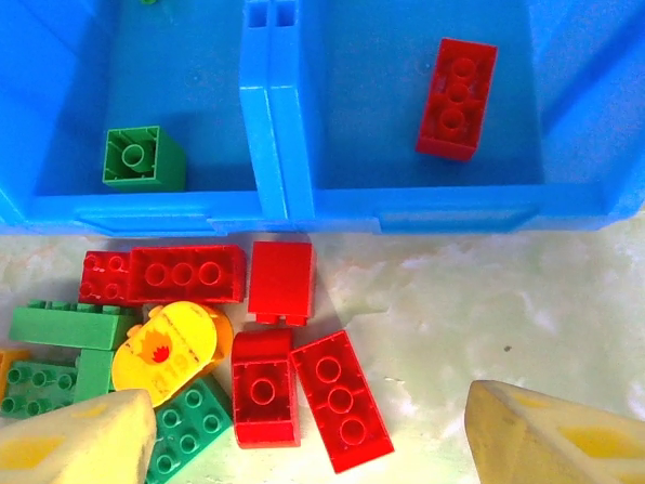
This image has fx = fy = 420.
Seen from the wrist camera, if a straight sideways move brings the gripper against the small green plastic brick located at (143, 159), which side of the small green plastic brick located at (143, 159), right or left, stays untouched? left
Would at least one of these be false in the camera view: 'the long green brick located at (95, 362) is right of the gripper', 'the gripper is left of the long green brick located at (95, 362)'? yes
